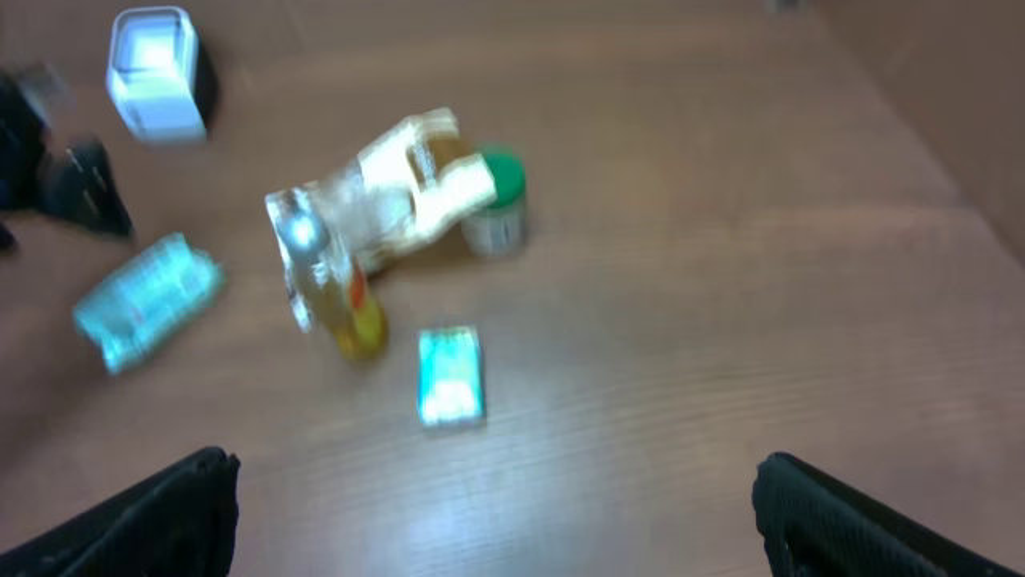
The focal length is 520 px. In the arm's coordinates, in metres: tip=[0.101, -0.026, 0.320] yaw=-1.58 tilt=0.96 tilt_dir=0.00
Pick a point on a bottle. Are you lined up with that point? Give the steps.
Bottle: pixel (325, 274)
Where the gripper would land if lowered straight down: (514, 562)
Offset right in the image ~ -0.137 m
Offset up in the image ~ 0.176 m
Image right, in the arm's axes = (cos(yaw), sin(yaw)) = (cos(-1.58), sin(-1.58)) = (-0.009, -1.000)
Image up, in the arm's axes = (-sin(yaw), cos(yaw)) = (1.000, -0.009)
Move = offset right * image right + offset up * image up = -0.137 * (-0.009, -1.000) + 0.176 * (1.000, -0.009) = (0.177, 0.135) m
Goal = tip + move = (0.101, -0.026) + (0.177, 0.135) = (0.278, 0.109) m
Distance to move = sqrt(0.177**2 + 0.135**2) = 0.223 m
Lined up (within 0.02 m)? 0.223 >= 0.02, so no
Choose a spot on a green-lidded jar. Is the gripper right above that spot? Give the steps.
Green-lidded jar: pixel (497, 225)
Where the gripper would land if lowered straight down: (514, 562)
Offset right in the image ~ -0.018 m
Offset up in the image ~ 0.273 m
Image right, in the arm's axes = (cos(yaw), sin(yaw)) = (cos(-1.58), sin(-1.58)) = (-0.009, -1.000)
Image up, in the arm's axes = (-sin(yaw), cos(yaw)) = (1.000, -0.009)
Move = offset right * image right + offset up * image up = -0.018 * (-0.009, -1.000) + 0.273 * (1.000, -0.009) = (0.273, 0.016) m
Goal = tip + move = (0.101, -0.026) + (0.273, 0.016) = (0.374, -0.010) m
Distance to move = sqrt(0.273**2 + 0.016**2) = 0.273 m
Lined up (within 0.02 m)? 0.273 >= 0.02, so no
